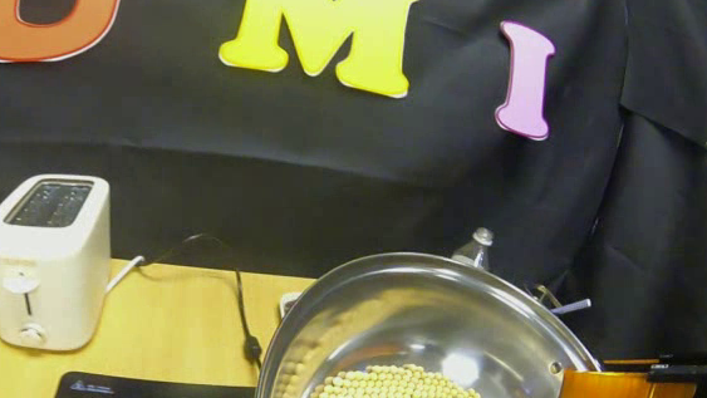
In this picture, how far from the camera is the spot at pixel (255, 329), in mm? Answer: 495 mm.
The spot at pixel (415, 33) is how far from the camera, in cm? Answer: 72.0 cm.
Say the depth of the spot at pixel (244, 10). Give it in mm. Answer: 589 mm.
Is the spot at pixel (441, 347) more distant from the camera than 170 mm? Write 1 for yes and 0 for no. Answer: 1
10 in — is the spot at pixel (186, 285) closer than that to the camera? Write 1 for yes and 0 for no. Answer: 0
